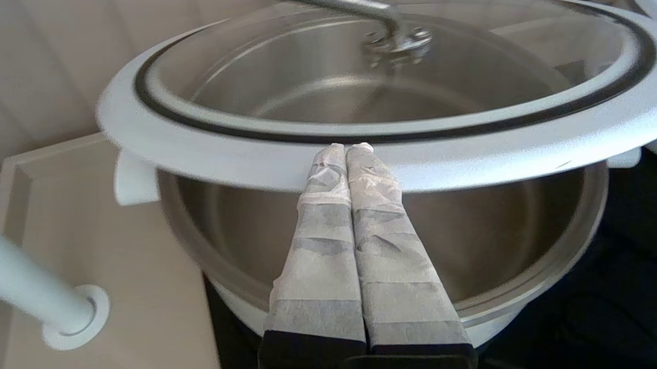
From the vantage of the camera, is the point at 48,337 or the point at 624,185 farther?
the point at 624,185

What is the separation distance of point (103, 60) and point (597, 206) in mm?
476

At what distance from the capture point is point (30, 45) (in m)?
0.388

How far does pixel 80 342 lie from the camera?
1.030 feet

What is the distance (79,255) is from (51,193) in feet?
0.337

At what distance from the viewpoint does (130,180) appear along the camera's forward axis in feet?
1.009

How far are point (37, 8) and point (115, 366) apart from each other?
344mm

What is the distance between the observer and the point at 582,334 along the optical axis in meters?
0.322

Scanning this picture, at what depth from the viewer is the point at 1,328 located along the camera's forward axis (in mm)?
313

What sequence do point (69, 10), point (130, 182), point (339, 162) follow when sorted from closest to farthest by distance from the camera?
point (339, 162)
point (130, 182)
point (69, 10)

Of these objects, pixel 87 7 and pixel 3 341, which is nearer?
pixel 3 341

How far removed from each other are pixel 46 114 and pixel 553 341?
21.99 inches

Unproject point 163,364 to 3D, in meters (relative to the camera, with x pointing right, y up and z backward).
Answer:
(-0.130, -0.143, -0.306)

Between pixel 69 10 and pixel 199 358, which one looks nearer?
pixel 199 358

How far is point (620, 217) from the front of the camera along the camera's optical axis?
385 mm

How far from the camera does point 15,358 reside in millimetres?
307

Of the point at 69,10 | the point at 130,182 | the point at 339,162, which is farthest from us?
the point at 69,10

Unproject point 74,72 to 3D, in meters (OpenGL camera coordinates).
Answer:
(-0.281, 0.124, -0.422)

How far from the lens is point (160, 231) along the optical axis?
0.376m

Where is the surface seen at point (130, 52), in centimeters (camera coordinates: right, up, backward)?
(-22.2, 14.8, -43.1)

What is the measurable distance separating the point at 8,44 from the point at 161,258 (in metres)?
0.268

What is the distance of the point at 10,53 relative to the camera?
0.384 metres

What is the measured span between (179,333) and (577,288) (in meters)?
0.339
